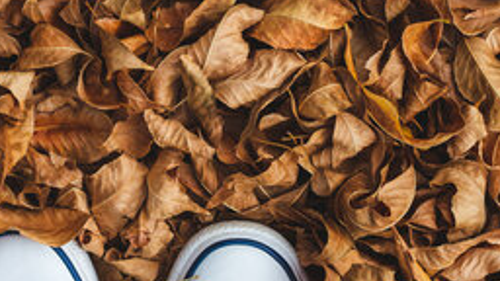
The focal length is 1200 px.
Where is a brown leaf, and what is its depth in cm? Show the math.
Location: (301, 18)
Endpoints: (252, 30), (348, 8)
Apparent size = sqrt((348 - 252)^2 + (30 - 8)^2) = 98 px
Physical size: about 5.7 cm
Distance = focal length * physical size / apparent size = 1200 * 5.7 / 98 = 69.8 cm
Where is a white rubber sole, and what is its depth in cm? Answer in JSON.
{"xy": [81, 272], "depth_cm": 75.2}
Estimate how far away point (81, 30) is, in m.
0.72
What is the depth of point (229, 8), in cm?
70.1
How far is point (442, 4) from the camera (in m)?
0.71
